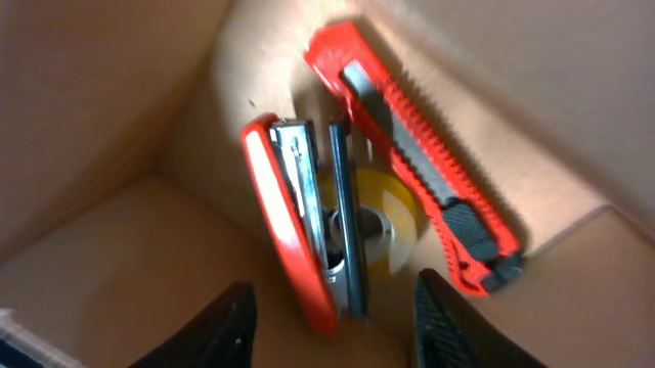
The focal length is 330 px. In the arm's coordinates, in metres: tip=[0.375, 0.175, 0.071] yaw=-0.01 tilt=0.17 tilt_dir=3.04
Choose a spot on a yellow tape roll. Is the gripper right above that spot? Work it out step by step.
Yellow tape roll: at (387, 204)
Spot straight below the gripper: (343, 223)
Offset right in the image: about 0.018 m
Offset up in the image: about 0.000 m
Image right, in the arm's axes = (cos(yaw), sin(yaw)) = (cos(-0.01), sin(-0.01)) = (1.000, -0.010)
Image up, in the arm's axes = (-sin(yaw), cos(yaw)) = (0.010, 1.000)
Move = offset right * image right + offset up * image up = 0.018 * (1.000, -0.010) + 0.000 * (0.010, 1.000) = (0.018, 0.000) m
New position = tip + move = (0.375, 0.175) + (0.018, 0.000) = (0.393, 0.175) m
Length of the move = sqrt(0.018^2 + 0.000^2) = 0.018 m
Lined up (within 0.02 m)? 0.018 < 0.02, so yes
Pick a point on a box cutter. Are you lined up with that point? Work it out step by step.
Box cutter: at (478, 239)
Spot straight below the gripper: (343, 223)
Offset right in the image: about 0.061 m
Offset up in the image: about -0.015 m
Image right, in the arm's axes = (cos(yaw), sin(yaw)) = (cos(-0.01), sin(-0.01)) = (1.000, -0.010)
Image up, in the arm's axes = (-sin(yaw), cos(yaw)) = (0.010, 1.000)
Move = offset right * image right + offset up * image up = 0.061 * (1.000, -0.010) + (-0.015) * (0.010, 1.000) = (0.061, -0.016) m
New position = tip + move = (0.375, 0.175) + (0.061, -0.016) = (0.436, 0.159) m
Length of the move = sqrt(0.061^2 + (-0.016)^2) = 0.063 m
Lined up (within 0.02 m)? 0.063 >= 0.02, so no
